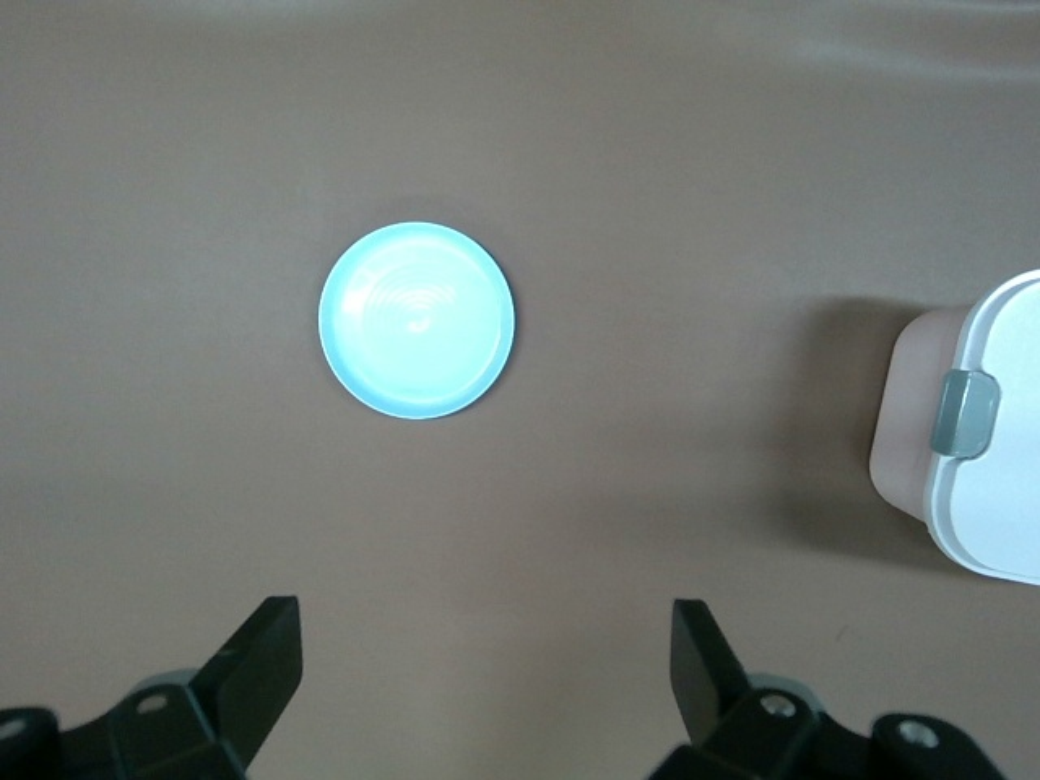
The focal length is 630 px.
I'd like to know the width of the blue plate at (416,320).
A: 116 mm B: 185 mm C: 295 mm
Answer:
B
How far back from the lens is the blue plate at (416,320)?
A: 1248 mm B: 606 mm
Answer:
B
